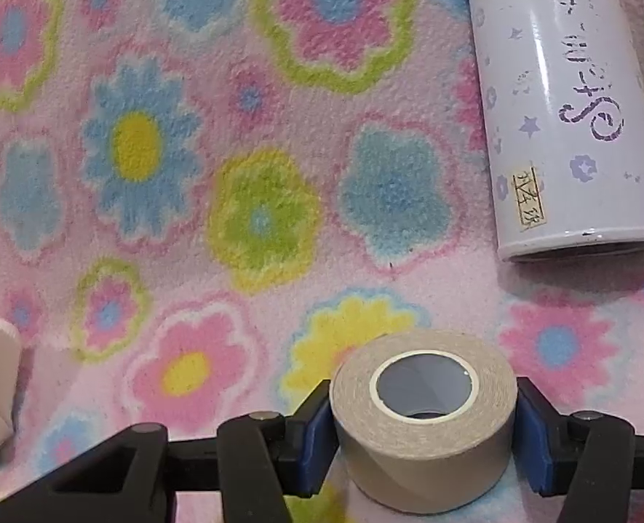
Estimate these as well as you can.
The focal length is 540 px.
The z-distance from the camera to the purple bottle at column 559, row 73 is sixteen centimetres.
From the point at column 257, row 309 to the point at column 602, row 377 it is thirteen centimetres.
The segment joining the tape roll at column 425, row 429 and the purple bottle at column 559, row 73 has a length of twelve centimetres.
